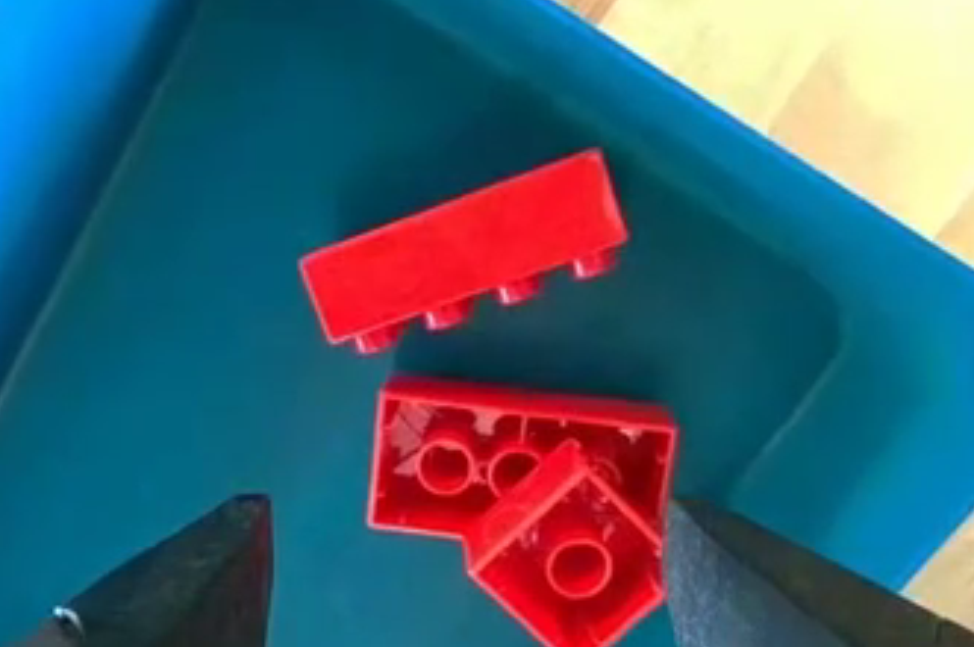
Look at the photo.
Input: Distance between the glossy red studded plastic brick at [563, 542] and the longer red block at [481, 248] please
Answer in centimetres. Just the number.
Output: 6.1
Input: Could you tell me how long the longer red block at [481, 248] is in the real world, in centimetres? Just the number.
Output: 6.5
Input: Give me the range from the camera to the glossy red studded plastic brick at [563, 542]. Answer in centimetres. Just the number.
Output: 19.1
